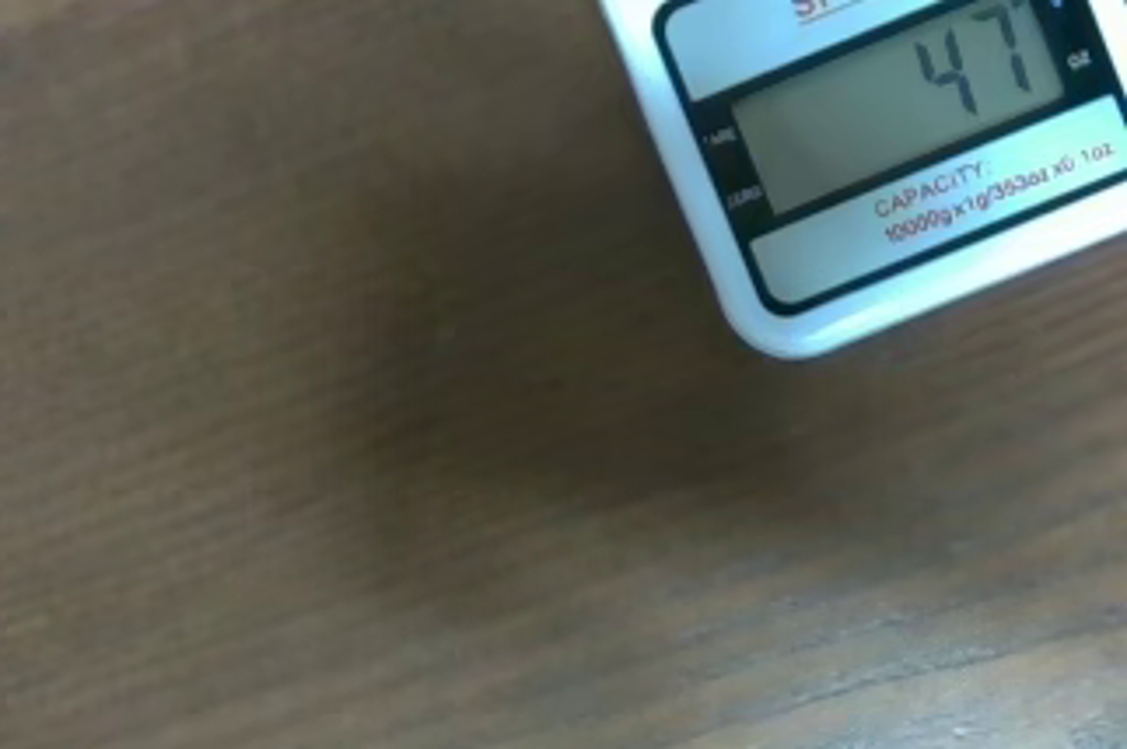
Question: For the display at x=932, y=85, is its width over 0.01m? (yes/no)
Answer: yes

Question: Give the 3D distance separating the scale at x=995, y=29 and the display at x=932, y=85. [meters] Leave out the unit.
Answer: 0.014

Question: What's the camera depth reading for the display at x=932, y=85? [meters] Leave out the unit.
Answer: 0.184

